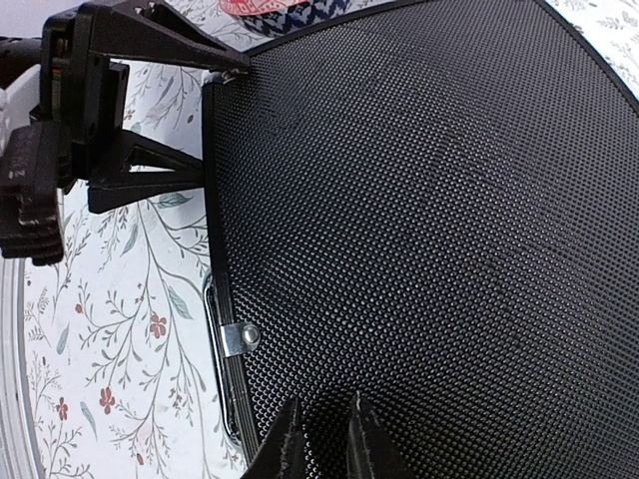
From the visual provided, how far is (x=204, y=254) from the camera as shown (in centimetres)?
20.2

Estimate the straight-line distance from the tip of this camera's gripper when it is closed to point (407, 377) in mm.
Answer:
27

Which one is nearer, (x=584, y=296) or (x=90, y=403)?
(x=584, y=296)

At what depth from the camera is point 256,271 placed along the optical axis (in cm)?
11.7

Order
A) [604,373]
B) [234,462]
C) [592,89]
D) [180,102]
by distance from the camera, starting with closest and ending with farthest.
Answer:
[604,373], [592,89], [234,462], [180,102]

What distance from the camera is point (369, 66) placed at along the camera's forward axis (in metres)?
0.137

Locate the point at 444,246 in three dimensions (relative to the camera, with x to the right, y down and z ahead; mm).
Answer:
(40, 3, 104)

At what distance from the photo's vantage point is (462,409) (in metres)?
0.086

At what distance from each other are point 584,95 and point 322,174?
0.394 ft

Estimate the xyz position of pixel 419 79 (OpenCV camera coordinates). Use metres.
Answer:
(0.041, -0.066, 0.128)

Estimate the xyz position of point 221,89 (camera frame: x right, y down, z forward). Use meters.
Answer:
(-0.050, -0.074, 0.154)

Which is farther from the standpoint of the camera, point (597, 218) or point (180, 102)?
point (180, 102)

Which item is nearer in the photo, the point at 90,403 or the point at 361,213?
the point at 361,213

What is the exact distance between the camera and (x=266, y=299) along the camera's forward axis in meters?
0.113

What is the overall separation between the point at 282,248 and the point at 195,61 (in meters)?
0.098

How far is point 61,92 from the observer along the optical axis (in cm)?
11.4

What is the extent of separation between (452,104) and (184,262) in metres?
0.176

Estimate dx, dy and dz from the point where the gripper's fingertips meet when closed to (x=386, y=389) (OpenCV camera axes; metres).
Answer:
(0.018, -0.006, 0.001)

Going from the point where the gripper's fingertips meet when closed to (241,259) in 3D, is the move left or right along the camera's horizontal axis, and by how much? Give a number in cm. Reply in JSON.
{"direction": "left", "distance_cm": 3.0}

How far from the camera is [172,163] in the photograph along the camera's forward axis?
0.197 metres

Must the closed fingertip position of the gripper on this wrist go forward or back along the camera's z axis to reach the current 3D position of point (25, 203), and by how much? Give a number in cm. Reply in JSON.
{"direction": "back", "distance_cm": 2.1}

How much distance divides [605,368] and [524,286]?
0.139 ft

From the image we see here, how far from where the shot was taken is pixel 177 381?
17.8 cm

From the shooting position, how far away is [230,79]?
155 mm

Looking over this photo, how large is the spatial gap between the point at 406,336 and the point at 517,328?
0.116ft

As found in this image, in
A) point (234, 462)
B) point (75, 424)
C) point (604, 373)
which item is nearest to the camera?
point (604, 373)

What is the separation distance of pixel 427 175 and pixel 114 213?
0.784 feet
